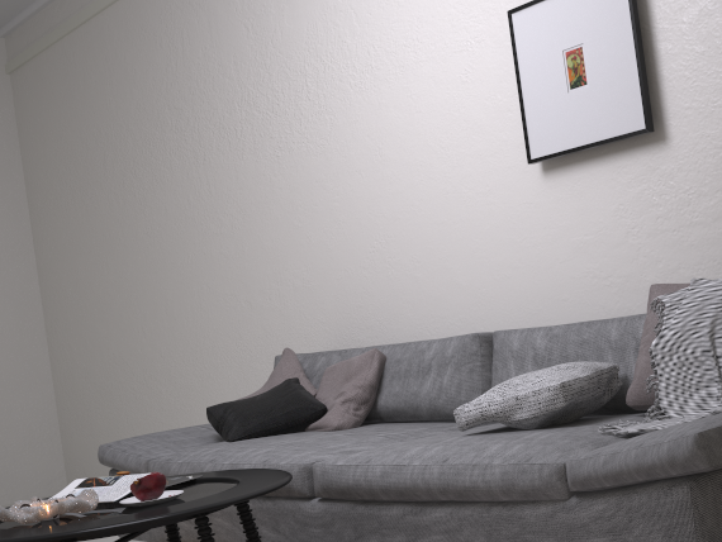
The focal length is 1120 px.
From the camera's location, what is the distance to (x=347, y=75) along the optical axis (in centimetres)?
511

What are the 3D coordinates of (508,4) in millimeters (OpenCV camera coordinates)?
(562, -1013, 4284)

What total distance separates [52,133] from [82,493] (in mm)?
4948

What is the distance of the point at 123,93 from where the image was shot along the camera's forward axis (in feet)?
22.4

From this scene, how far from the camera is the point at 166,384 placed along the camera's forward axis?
6705mm

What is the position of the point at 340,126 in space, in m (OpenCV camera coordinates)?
(-0.09, -0.66, 5.18)

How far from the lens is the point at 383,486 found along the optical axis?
3198 mm

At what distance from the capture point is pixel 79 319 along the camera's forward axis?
299 inches

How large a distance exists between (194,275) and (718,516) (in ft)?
14.2

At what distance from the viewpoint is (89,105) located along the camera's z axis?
7.19 meters

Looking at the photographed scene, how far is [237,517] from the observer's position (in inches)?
153

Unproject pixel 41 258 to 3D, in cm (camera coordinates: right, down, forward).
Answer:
(-218, -8, 799)

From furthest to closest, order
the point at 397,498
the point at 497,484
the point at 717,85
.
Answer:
the point at 717,85, the point at 397,498, the point at 497,484

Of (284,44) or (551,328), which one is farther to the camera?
(284,44)

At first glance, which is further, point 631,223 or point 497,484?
point 631,223

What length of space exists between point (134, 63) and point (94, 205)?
40.9 inches

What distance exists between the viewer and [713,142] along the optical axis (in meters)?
3.59

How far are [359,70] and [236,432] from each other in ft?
5.65

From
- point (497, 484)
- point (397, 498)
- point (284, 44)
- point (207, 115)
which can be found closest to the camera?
point (497, 484)

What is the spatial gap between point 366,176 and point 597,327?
170cm

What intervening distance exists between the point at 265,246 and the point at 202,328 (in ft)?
2.70

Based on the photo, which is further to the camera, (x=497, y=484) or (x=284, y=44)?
(x=284, y=44)

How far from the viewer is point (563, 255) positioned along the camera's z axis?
13.6 feet
